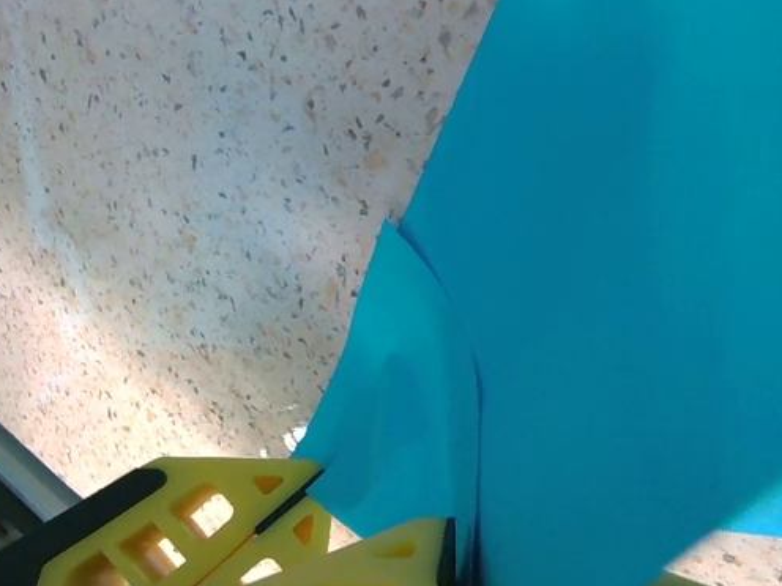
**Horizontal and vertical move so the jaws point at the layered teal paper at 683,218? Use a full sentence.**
The alignment correction needed for the layered teal paper at 683,218 in the gripper's frame is 0.031 meters right and 0.046 meters up.

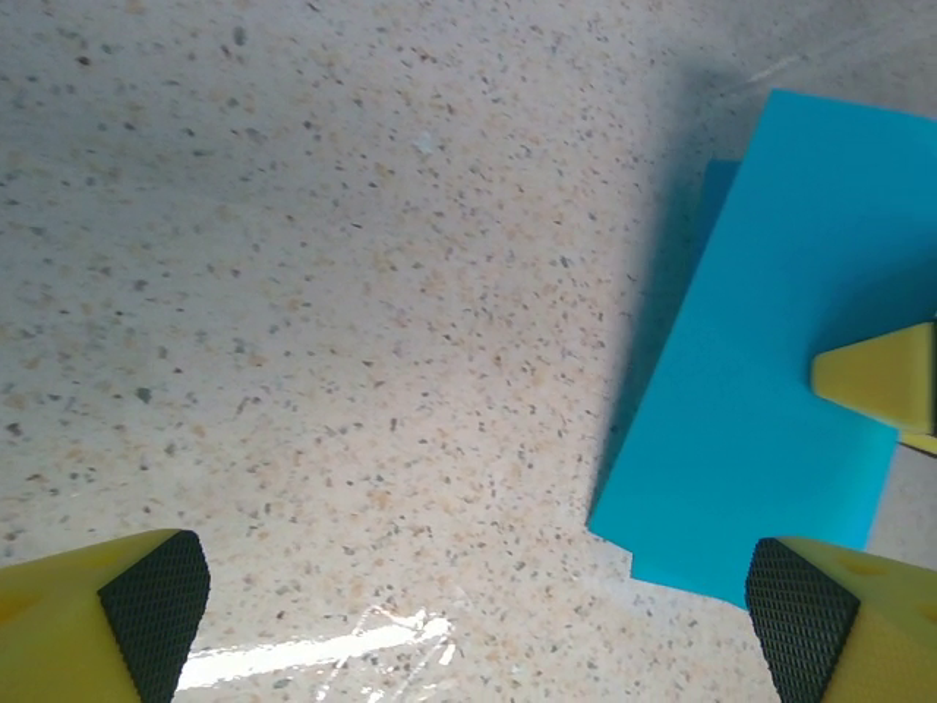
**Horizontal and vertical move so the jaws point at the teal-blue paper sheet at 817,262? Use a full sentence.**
The alignment correction needed for the teal-blue paper sheet at 817,262 in the gripper's frame is 0.130 meters right and 0.004 meters up.

